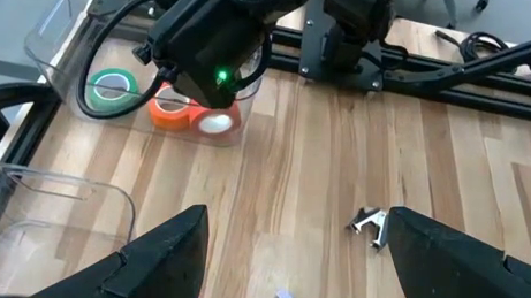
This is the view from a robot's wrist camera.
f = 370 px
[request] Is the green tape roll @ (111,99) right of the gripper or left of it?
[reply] left
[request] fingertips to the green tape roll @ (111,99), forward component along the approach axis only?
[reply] around 0.364 m
